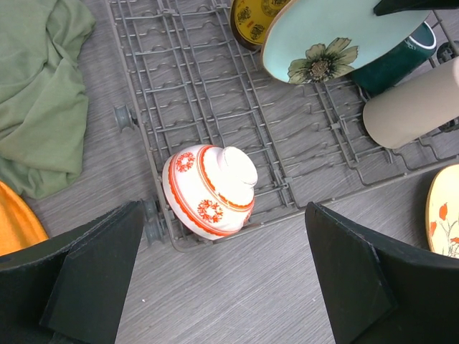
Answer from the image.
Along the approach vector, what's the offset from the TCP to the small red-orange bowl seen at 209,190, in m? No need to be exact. 0.08 m.
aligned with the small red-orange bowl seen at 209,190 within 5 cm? No.
